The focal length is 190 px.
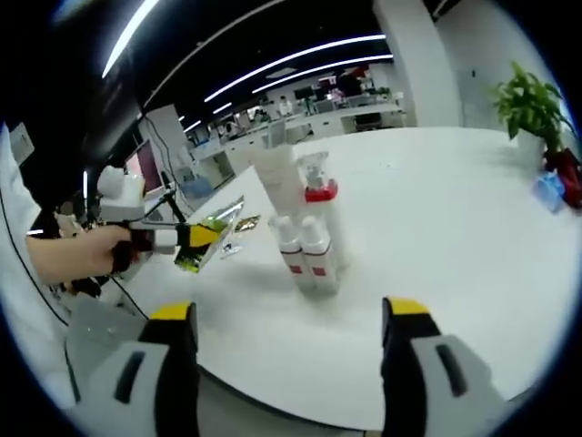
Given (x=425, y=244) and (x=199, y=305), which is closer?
(x=425, y=244)

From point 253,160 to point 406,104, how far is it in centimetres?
295.9

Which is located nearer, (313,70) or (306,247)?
(306,247)

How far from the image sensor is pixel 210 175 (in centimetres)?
359.6

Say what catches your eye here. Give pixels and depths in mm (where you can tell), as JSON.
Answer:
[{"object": "sachet", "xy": [216, 224], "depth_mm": 274}, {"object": "potted plant", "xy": [530, 110]}, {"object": "white tube", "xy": [276, 180], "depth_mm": 233}, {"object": "red collar", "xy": [318, 194], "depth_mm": 215}]

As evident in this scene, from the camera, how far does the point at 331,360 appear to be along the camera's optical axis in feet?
0.532

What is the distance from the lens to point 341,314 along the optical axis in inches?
8.20

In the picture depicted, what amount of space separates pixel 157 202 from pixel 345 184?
666 millimetres

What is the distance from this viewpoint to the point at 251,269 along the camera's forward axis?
335mm

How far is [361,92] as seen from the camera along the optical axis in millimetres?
3290

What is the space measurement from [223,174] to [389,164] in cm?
379.1

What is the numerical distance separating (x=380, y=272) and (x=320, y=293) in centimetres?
8.9

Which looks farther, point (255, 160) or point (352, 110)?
point (352, 110)

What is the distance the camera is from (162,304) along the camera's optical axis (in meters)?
0.315

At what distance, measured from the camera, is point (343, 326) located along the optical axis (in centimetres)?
19.4

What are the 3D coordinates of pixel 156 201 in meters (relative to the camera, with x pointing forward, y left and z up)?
(0.616, 0.517, 0.062)

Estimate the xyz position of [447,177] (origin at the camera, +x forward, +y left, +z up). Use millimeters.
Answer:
(354, -407, 104)

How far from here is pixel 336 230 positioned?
9.16 inches
